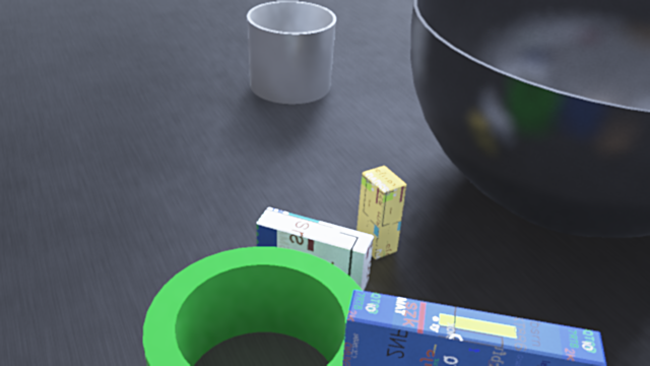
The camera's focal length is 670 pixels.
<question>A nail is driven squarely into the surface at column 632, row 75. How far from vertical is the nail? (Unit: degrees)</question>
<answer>~58°</answer>
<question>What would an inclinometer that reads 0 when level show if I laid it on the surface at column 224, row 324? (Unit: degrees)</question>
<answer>~90°</answer>
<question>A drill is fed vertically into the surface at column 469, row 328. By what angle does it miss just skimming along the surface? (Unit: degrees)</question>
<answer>~90°</answer>
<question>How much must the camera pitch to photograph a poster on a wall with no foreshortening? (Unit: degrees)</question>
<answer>~35°</answer>
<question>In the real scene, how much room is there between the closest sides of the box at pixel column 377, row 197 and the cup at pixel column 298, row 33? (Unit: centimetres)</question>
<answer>~17.9 centimetres</answer>
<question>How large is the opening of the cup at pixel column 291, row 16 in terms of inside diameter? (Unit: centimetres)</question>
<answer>~7.1 centimetres</answer>
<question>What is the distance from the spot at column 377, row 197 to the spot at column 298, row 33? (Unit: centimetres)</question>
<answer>~20.1 centimetres</answer>
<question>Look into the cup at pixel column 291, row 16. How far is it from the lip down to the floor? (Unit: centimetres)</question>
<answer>~6.1 centimetres</answer>
